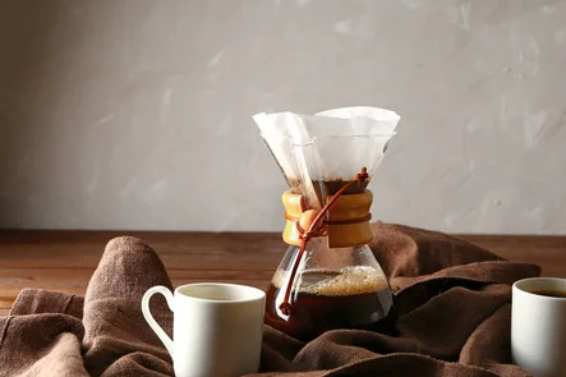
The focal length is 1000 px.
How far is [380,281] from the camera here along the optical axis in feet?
3.44

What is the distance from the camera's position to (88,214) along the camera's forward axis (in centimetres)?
204

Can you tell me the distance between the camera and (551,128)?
2.00 metres

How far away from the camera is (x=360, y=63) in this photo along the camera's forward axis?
1987mm

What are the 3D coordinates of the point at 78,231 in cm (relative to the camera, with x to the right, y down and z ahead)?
(-40, 9, 199)

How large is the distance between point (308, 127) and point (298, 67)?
3.31 feet

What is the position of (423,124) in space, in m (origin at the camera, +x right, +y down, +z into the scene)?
(0.28, -0.13, 2.00)

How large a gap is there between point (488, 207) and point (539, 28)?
371 mm

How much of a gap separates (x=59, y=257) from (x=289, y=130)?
2.62 feet

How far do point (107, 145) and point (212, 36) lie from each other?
0.99 ft

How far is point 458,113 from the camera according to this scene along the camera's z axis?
2.00 meters

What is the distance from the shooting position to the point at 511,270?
1.21m

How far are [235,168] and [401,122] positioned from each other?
0.35m

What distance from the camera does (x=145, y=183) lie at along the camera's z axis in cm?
204

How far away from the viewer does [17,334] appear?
39.6 inches

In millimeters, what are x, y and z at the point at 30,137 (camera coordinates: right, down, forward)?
(-500, -101, 2008)

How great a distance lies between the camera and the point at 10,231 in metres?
1.98

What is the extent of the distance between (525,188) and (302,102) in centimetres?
49

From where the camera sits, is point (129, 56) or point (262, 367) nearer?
point (262, 367)

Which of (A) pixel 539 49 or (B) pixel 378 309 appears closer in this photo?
(B) pixel 378 309

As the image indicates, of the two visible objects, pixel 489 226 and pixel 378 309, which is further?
pixel 489 226
